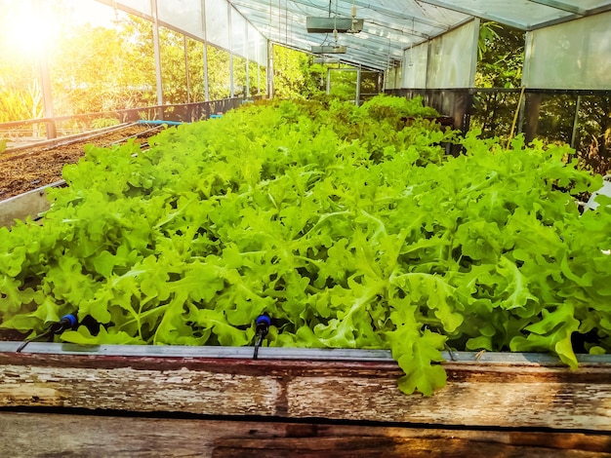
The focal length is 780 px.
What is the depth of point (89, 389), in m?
1.288
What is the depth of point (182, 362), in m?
1.280
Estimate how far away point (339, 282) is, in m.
1.356
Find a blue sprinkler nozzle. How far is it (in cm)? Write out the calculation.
Location: (261, 331)
Endpoints: (254, 359), (265, 313)
Size in the image = sqrt((265 - 254)^2 + (359 - 313)^2) = 47 px
Real size ≈ 8.0 cm
Depth = focal length * real size / size in the image = 780 * 8.0 / 47 = 132.8 cm
